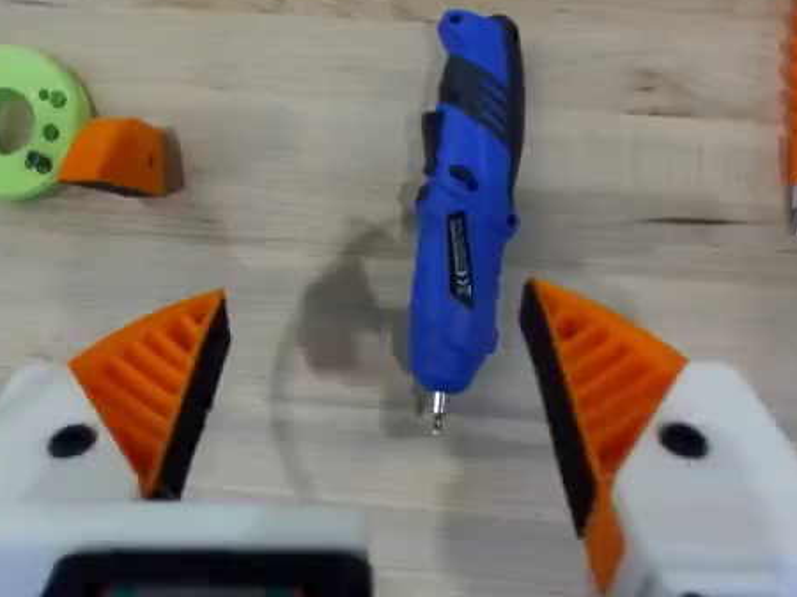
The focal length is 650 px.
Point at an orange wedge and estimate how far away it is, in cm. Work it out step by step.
Position in the image: (121, 155)
Opposite edges: (115, 192), (120, 117)
Apparent size = sqrt((120 - 115)^2 + (192 - 117)^2) = 75 px
True size ≈ 3.8 cm
Distance from the camera = focal length * true size / apparent size = 650 * 3.8 / 75 = 32.9 cm
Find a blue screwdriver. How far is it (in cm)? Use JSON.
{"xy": [466, 241], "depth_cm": 33.6}
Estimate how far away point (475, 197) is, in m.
0.338
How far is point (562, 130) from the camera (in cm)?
37.6
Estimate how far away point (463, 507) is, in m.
0.383
